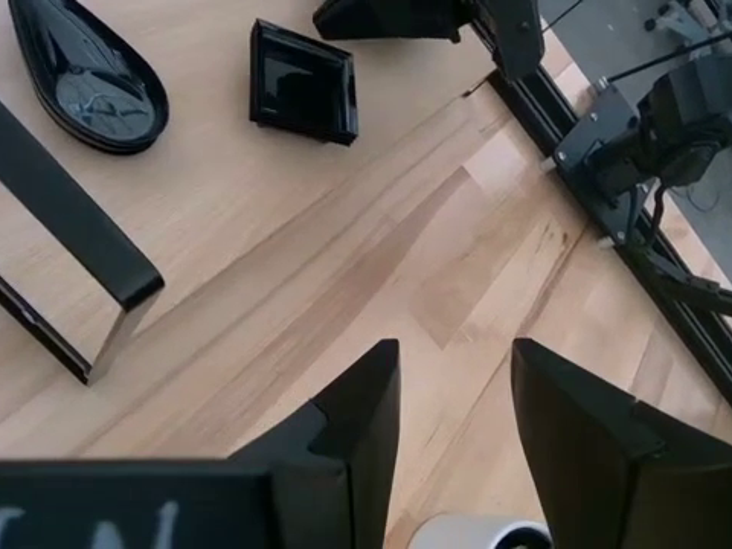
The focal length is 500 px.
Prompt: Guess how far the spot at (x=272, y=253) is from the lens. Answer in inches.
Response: 12.9 inches

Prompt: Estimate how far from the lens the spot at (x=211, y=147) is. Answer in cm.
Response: 27.9 centimetres

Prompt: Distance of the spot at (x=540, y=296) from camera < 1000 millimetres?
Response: yes

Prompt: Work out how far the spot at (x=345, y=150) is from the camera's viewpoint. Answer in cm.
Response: 32.5 centimetres

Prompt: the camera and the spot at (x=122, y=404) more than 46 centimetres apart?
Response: no

